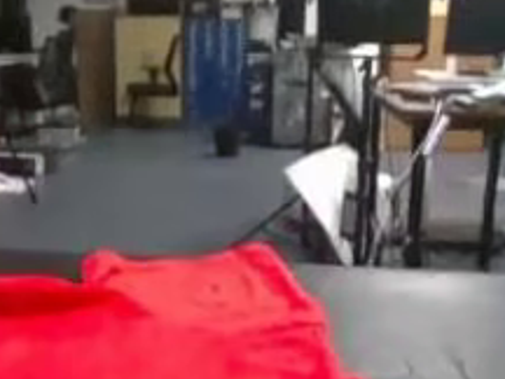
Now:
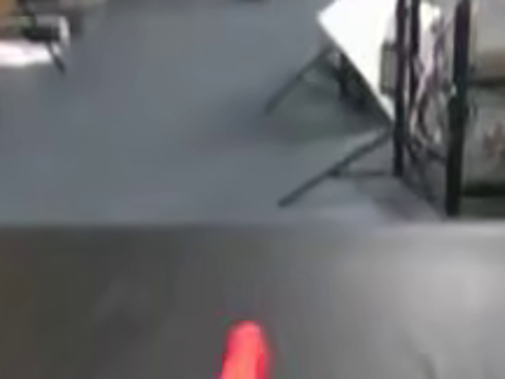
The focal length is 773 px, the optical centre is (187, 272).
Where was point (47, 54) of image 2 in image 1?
[22, 186]
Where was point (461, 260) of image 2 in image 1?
[430, 294]
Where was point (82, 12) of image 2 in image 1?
[59, 153]
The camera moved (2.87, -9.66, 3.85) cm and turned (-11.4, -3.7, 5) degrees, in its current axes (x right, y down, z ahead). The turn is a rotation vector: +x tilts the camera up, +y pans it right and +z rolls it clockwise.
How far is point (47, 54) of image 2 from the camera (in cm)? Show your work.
Match in image 1: (22, 186)
Lens distortion: small
Without the rotation = (22, 186) rotated by (11.4, 3.7, -5) degrees = (54, 40)
Shift in y = 40 - 54 = -14 px
Pixels from centre = 40 - 272 = -232 px
Depth = (focal length × move down - pixels from centre × move ahead) / shift = (773 × (-9.66) - (-232) × 3.85) / (-14) = (-7467.18 - (-893.2)) / (-14) = -6573.98 / (-14) = 469.6 cm
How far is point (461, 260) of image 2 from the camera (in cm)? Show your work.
Match in image 1: (430, 294)
Lens distortion: small
Without the rotation = (430, 294) rotated by (11.4, 3.7, -5) degrees = (485, 113)
Shift in y = 113 - 260 = -147 px
Pixels from centre = 113 - 272 = -159 px
Depth = (focal length × move down - pixels from centre × move ahead) / shift = (773 × (-9.66) - (-159) × 3.85) / (-147) = (-7467.18 - (-612.15)) / (-147) = -6855.03 / (-147) = 46.6 cm
